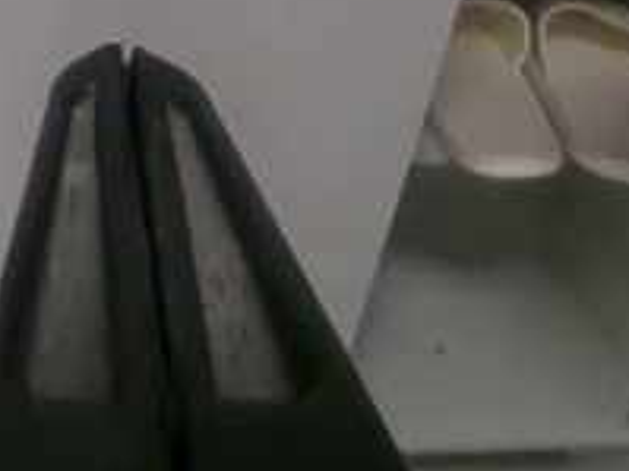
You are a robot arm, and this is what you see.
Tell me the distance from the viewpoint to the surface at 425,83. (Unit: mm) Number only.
545
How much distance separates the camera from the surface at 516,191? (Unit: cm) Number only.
98.1
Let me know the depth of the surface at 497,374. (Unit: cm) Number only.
85.6
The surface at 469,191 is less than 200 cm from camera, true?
Yes.
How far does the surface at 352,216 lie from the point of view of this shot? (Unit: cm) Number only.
60.2
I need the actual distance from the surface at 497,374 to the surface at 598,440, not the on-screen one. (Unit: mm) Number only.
79
